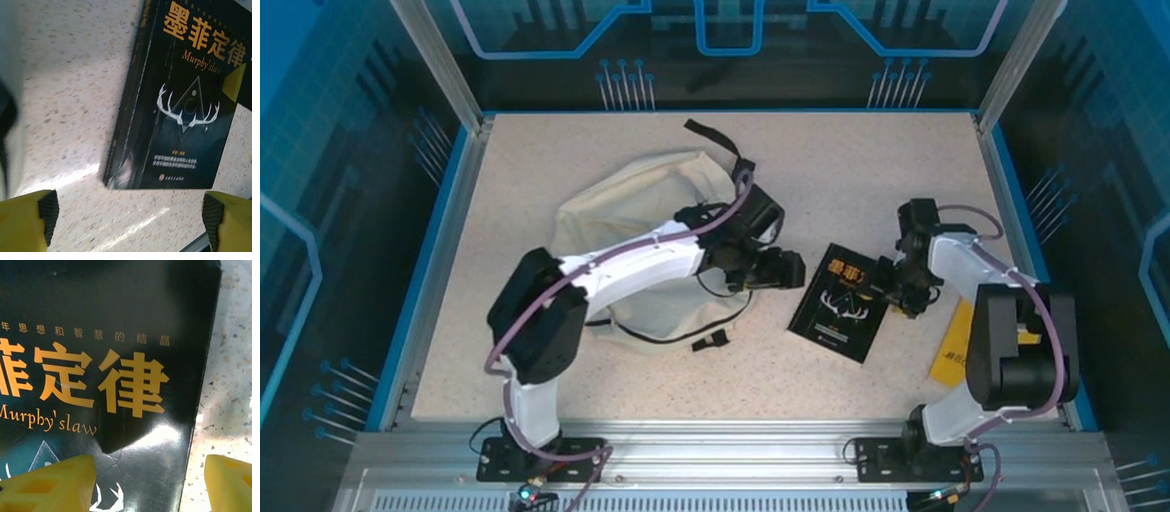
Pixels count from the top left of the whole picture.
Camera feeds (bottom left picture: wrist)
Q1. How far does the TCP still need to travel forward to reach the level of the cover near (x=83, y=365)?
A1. 1.1cm or so.

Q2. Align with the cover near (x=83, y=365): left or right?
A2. I'm going with left.

